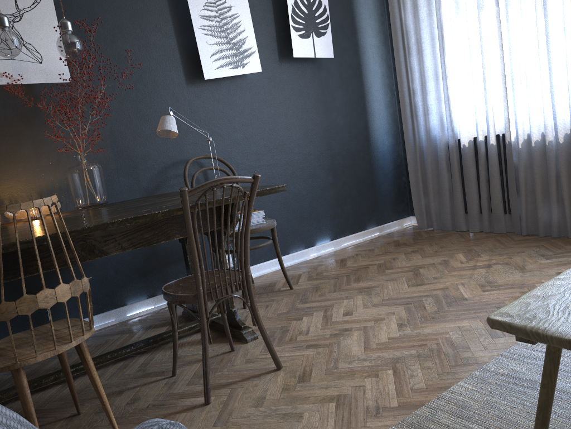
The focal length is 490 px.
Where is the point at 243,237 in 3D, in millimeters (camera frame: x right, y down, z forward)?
(-160, 59, 1900)

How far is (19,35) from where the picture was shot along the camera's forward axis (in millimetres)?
2596

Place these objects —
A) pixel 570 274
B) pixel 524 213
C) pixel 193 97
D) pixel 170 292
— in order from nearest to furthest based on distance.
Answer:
pixel 570 274 → pixel 170 292 → pixel 193 97 → pixel 524 213

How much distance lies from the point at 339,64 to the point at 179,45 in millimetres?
1410

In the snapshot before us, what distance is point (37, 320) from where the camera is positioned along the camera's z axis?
2.78 metres

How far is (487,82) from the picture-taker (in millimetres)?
3555

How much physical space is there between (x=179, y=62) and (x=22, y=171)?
3.91ft

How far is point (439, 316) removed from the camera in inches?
91.6

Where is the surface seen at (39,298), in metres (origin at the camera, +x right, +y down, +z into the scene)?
(-0.75, 0.23, 1.51)

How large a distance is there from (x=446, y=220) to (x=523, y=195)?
0.71 meters

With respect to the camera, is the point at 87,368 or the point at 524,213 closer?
the point at 87,368

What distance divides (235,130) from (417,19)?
1770 millimetres

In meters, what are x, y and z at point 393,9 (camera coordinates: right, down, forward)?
(0.89, -1.76, 4.08)

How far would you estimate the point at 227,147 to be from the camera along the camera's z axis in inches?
136

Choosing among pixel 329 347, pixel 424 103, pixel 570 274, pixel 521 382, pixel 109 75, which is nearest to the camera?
pixel 570 274

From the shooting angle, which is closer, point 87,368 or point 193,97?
point 87,368

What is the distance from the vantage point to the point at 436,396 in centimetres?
164

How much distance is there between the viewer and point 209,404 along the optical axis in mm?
1835

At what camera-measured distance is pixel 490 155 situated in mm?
3646

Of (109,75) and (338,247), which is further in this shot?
(338,247)

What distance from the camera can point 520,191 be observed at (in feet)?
11.5

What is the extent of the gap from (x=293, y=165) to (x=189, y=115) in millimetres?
917

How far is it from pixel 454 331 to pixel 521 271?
0.91 meters
